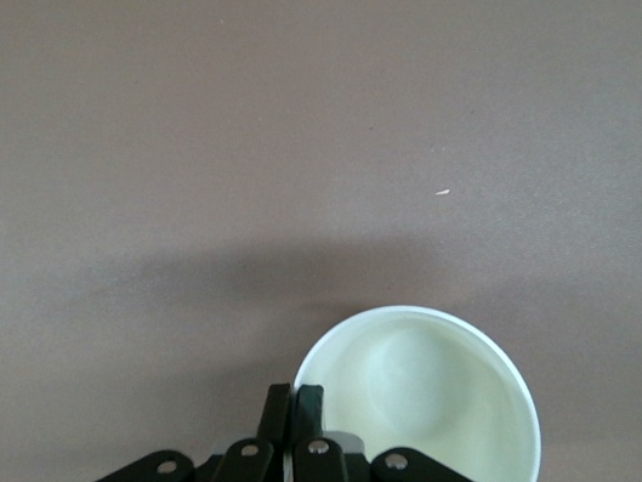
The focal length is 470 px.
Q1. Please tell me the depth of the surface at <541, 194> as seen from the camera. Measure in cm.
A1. 21.4 cm

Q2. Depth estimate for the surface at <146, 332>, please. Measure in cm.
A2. 24.7 cm

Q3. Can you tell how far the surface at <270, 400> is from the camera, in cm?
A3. 14.8 cm

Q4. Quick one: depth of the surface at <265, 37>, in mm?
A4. 238 mm

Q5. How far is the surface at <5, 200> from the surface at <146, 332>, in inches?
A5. 4.4 in

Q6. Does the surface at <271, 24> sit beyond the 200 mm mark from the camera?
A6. yes

